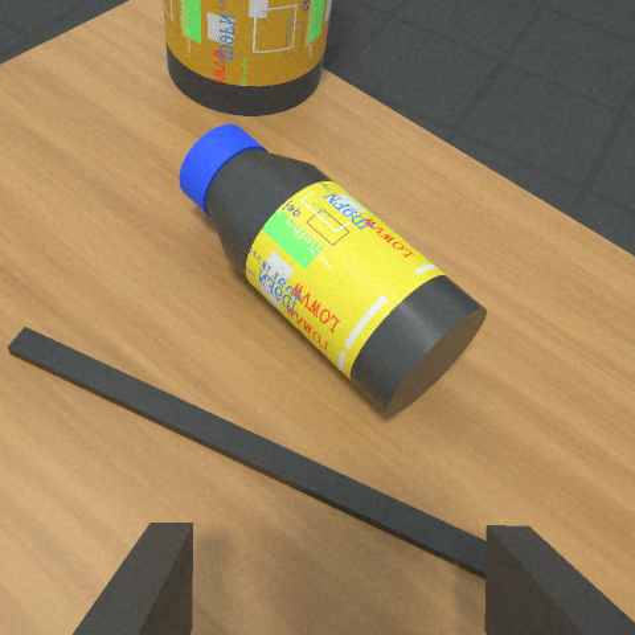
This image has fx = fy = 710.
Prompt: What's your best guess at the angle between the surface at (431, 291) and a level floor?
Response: approximately 8 deg

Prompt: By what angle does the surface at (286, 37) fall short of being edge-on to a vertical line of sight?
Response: approximately 0 deg

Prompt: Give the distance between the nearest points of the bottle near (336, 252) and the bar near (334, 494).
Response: approximately 0.02 meters

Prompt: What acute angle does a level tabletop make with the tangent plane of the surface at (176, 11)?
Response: approximately 90 deg

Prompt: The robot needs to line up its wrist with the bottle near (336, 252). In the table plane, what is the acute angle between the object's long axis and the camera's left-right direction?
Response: approximately 47 deg

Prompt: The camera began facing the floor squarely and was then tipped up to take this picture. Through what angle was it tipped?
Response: approximately 35 deg

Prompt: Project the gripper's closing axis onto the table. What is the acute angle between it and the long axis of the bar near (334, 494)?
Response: approximately 24 deg

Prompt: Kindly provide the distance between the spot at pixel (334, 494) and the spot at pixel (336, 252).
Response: approximately 0.07 meters

